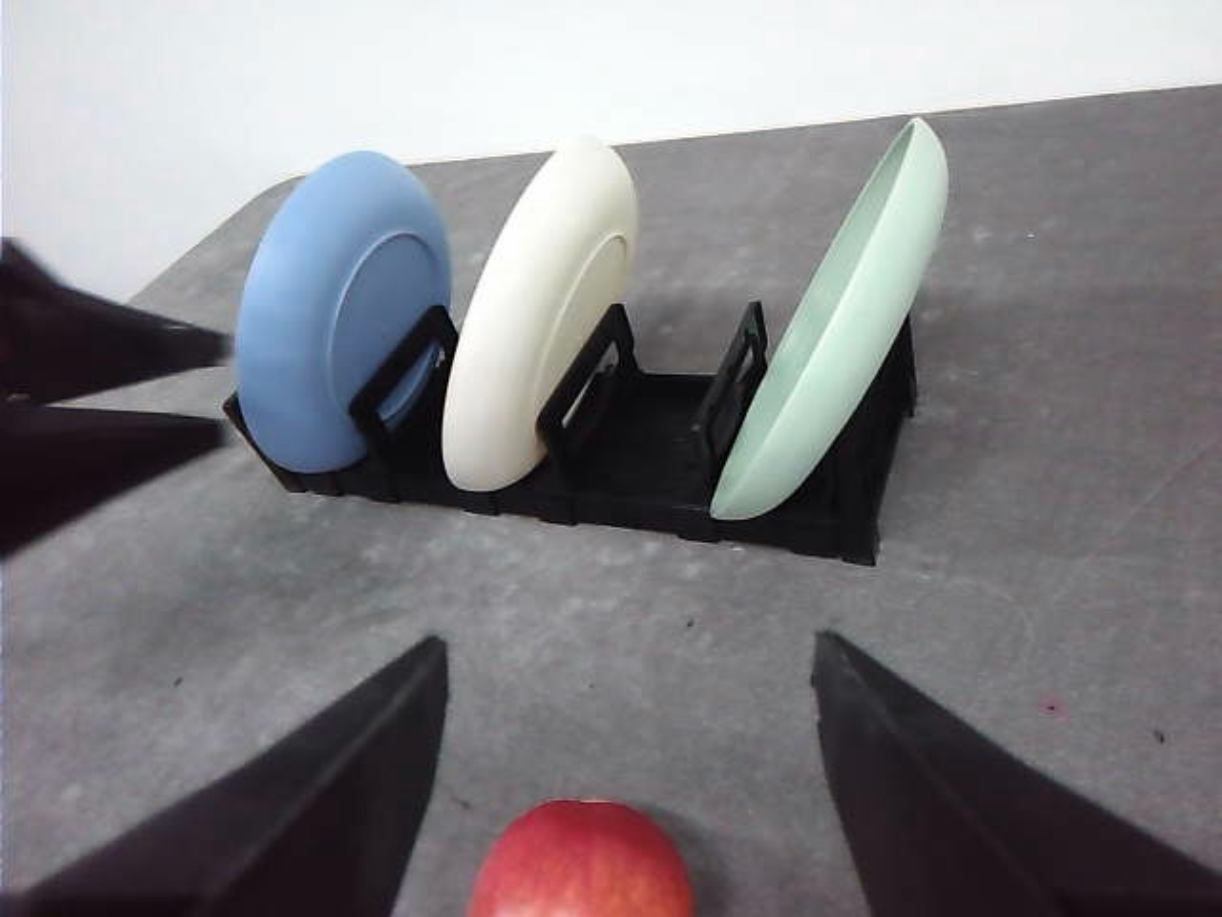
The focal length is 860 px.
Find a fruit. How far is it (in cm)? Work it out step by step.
Location: (575, 858)
Opposite edges: (485, 858), (680, 858)
Apparent size = 680 − 485 = 195 px
True size ≈ 6.8 cm
Distance = focal length × true size / apparent size = 860 × 6.8 / 195 = 30.0 cm
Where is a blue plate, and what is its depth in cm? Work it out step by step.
Location: (350, 266)
Opposite edges: (257, 442), (411, 174)
Apparent size = √((411 − 257)² + (442 − 174)²) = 309 px
True size ≈ 18.1 cm
Distance = focal length × true size / apparent size = 860 × 18.1 / 309 = 50.4 cm
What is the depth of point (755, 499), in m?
0.356
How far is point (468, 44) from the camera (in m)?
0.841
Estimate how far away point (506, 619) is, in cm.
45.4
